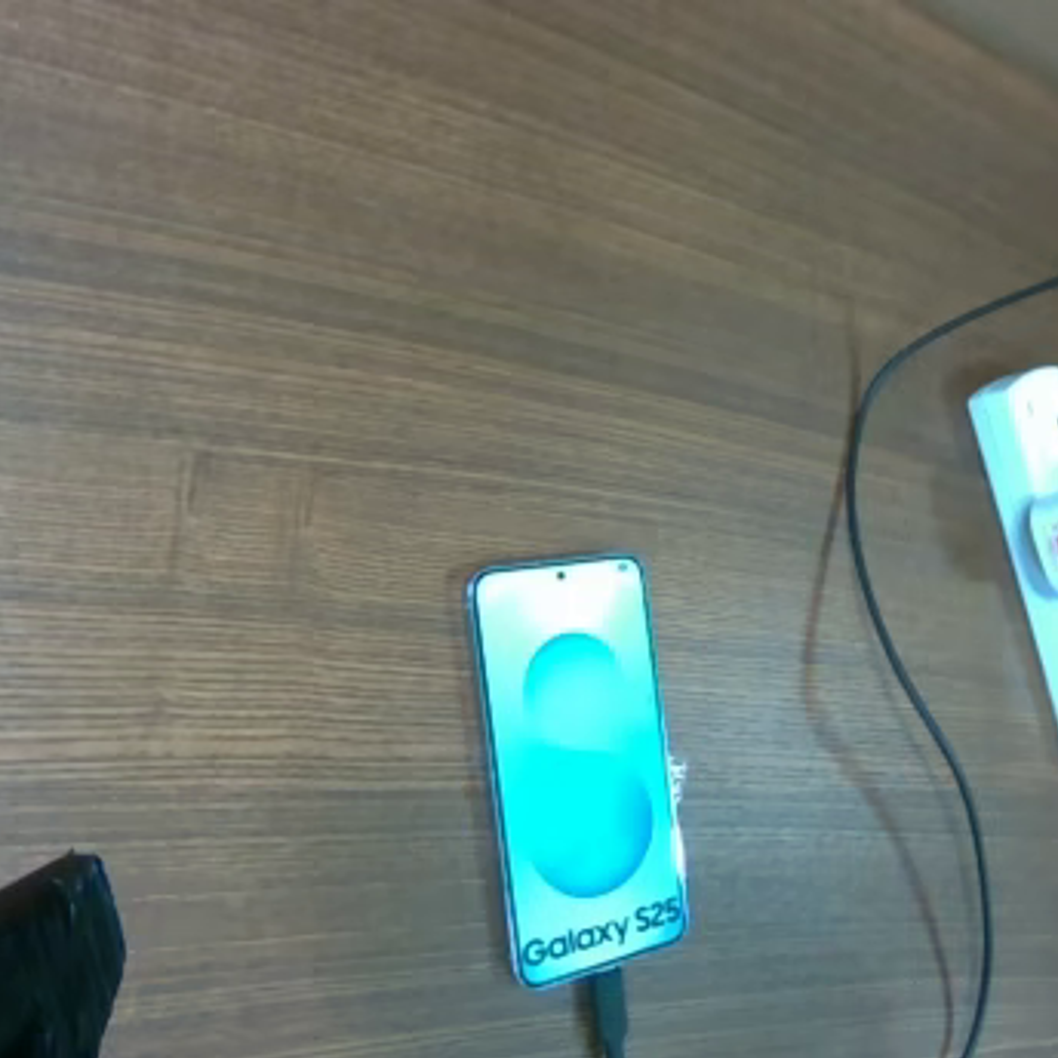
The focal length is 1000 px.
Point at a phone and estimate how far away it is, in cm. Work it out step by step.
Position in the image: (585, 804)
Opposite edges: (555, 562), (605, 968)
Apparent span = sqrt((605 - 555)^2 + (968 - 562)^2) = 409 px
True span ≈ 14.7 cm
Distance = focal length * true span / apparent span = 1000 * 14.7 / 409 = 35.9 cm
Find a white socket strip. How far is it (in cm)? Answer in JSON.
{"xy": [1028, 416], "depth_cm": 48.2}
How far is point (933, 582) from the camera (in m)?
0.471
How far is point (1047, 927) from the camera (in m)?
0.488
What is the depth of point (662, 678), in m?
0.390
